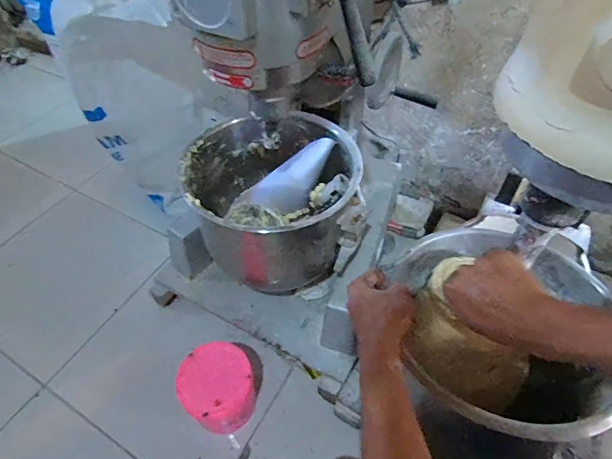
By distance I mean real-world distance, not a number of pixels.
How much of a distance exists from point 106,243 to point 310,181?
2.479 feet

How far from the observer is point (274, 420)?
74.2 cm

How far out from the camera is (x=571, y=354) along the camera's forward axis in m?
0.364

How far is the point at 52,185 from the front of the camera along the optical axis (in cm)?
117.4

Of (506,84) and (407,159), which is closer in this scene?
(506,84)

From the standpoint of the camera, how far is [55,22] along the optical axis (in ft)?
2.089

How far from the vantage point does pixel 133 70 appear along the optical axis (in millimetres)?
782

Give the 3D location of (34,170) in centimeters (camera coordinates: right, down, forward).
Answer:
(-81.4, -17.8, 120.8)

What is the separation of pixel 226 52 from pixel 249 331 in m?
0.509

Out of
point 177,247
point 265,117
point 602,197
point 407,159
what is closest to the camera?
point 602,197

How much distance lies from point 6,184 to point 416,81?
1171 mm

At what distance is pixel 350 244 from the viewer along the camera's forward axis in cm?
69.1

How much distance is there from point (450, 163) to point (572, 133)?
2.113 feet

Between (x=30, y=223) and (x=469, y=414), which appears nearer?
(x=469, y=414)

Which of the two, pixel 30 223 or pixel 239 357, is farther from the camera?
pixel 30 223

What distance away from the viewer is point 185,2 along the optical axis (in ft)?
1.364

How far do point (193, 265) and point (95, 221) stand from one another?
1.679ft

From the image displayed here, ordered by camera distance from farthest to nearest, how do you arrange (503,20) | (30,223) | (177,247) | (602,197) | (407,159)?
(30,223) → (407,159) → (177,247) → (503,20) → (602,197)

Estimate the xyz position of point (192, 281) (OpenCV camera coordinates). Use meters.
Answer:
(-0.239, 0.110, 0.862)

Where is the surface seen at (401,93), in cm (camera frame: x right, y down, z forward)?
(17.0, -24.3, 73.6)

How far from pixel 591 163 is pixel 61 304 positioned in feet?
3.774

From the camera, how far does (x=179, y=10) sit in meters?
0.425

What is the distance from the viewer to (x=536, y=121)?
30.9 centimetres
